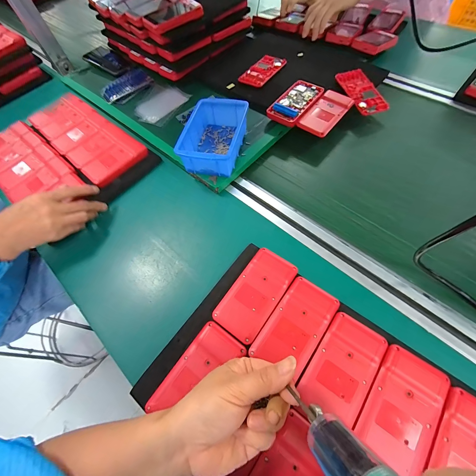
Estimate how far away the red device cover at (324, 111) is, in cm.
45.4
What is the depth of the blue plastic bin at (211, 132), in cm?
42.3
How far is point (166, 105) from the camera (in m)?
0.522
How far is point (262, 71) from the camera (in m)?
0.530
